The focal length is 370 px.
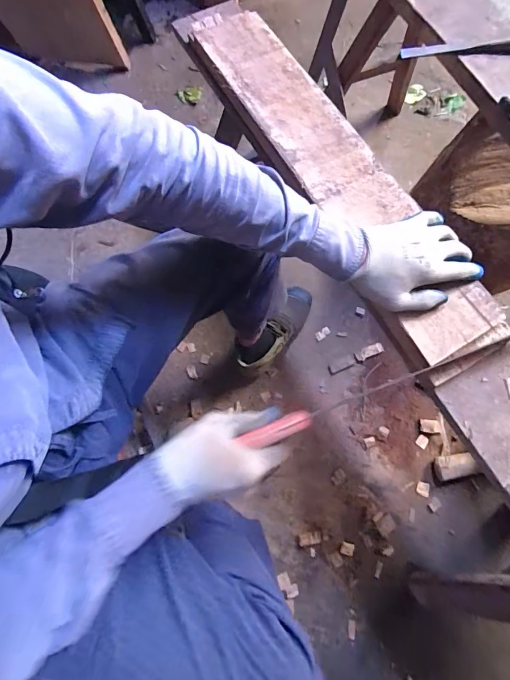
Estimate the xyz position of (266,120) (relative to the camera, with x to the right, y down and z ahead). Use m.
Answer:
(0.016, -0.326, 0.487)

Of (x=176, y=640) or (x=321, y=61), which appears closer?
(x=176, y=640)

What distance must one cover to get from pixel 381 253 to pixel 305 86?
0.316 metres

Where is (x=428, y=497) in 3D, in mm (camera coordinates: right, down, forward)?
(379, 323, 872)

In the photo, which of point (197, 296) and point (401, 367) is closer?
point (197, 296)

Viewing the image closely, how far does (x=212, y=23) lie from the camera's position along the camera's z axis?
1.735ft

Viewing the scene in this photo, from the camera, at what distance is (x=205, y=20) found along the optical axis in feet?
1.737

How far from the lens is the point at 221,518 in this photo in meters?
0.652

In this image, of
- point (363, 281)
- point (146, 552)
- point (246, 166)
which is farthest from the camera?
point (146, 552)

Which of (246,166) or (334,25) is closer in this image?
(246,166)

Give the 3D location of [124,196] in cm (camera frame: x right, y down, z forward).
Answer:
(-11.4, -12.8, 30.8)

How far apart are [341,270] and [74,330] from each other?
338mm

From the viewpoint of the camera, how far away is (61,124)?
25.0 cm

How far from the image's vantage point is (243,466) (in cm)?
39.2

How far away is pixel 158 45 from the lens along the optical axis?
3.843 ft

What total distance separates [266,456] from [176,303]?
0.237m

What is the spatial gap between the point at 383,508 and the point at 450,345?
0.566 metres

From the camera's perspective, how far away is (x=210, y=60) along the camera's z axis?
51.6 centimetres

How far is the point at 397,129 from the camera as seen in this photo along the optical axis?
1045 millimetres

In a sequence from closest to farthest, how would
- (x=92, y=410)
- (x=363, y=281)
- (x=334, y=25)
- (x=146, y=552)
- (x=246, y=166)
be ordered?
1. (x=246, y=166)
2. (x=363, y=281)
3. (x=92, y=410)
4. (x=146, y=552)
5. (x=334, y=25)

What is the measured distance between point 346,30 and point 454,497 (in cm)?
151.2

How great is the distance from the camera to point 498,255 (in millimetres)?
679

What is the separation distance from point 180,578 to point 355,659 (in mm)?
547
